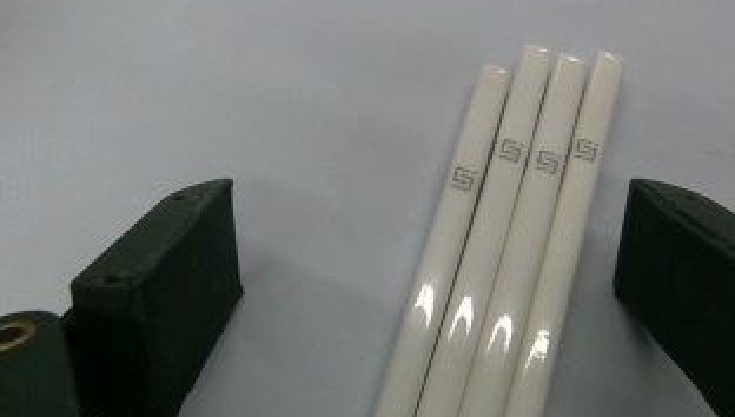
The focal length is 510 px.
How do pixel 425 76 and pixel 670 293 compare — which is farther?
pixel 425 76

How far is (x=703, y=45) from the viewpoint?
12.8cm

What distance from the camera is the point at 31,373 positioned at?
54 mm

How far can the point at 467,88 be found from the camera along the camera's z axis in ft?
0.406

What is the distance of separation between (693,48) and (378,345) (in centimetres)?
11.0

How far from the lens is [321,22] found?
5.27 inches

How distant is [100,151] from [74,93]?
2.0cm

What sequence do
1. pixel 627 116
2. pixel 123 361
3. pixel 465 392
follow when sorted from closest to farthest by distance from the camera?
1. pixel 123 361
2. pixel 465 392
3. pixel 627 116

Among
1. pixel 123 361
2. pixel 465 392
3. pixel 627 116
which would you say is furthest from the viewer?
pixel 627 116

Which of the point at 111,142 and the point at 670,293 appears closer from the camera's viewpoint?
the point at 670,293

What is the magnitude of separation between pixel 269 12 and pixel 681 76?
0.354 ft

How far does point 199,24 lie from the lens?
0.442 feet

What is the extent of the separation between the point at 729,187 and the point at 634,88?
0.102 feet

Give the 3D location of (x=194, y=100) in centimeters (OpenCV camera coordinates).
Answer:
(-4.2, -2.6, 12.4)

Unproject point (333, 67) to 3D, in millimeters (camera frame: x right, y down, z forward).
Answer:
(-9, -36, 128)

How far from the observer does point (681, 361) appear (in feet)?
0.242

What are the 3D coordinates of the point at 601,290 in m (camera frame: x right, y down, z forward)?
(0.047, 0.016, 0.102)

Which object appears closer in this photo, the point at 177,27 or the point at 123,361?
the point at 123,361

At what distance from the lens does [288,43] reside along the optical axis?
131 mm

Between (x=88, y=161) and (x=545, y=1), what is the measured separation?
0.402 ft

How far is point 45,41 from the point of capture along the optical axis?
134mm

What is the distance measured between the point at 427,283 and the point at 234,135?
57 millimetres

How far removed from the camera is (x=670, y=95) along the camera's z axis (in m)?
0.121
